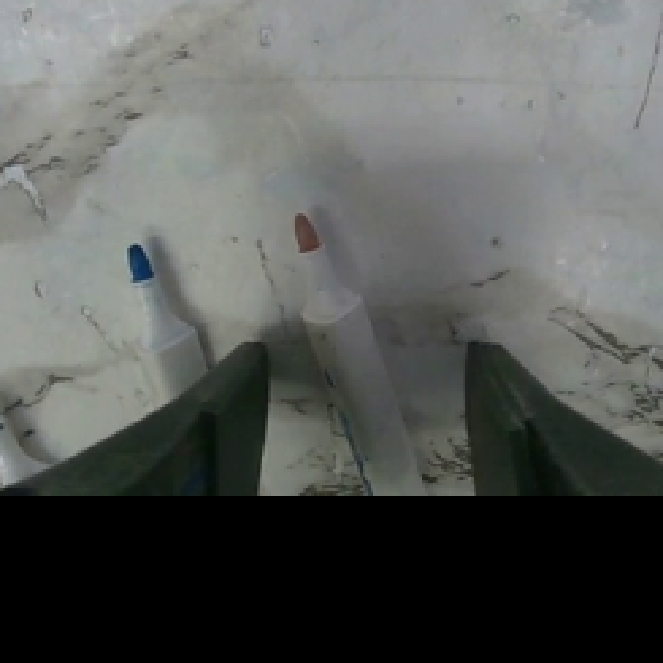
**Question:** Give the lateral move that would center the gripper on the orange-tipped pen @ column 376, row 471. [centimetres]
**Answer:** About 0.1 centimetres right.

